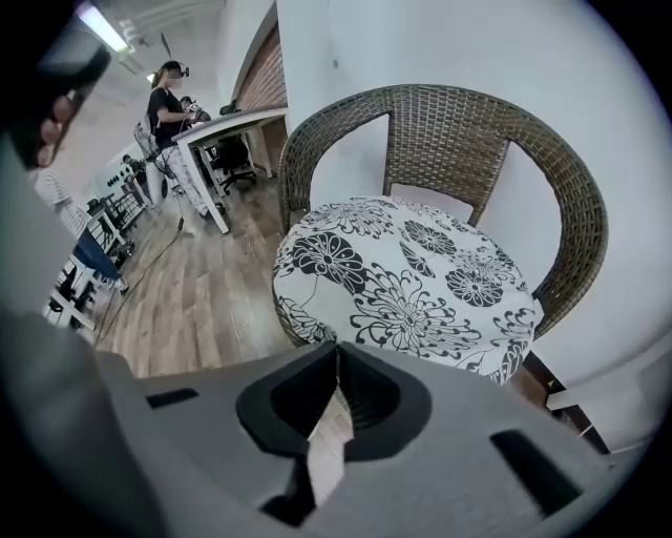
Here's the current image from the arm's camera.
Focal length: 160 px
From the lens, point 272,126 is about 128.1 centimeters away.
Point 211,230 and point 329,188 differ in depth, and the closer of them is point 329,188.
The estimated distance from point 424,178 to point 260,337 is 73.3 centimeters.
Measured from the camera, the farther of point 424,178 and point 260,337 is point 260,337.
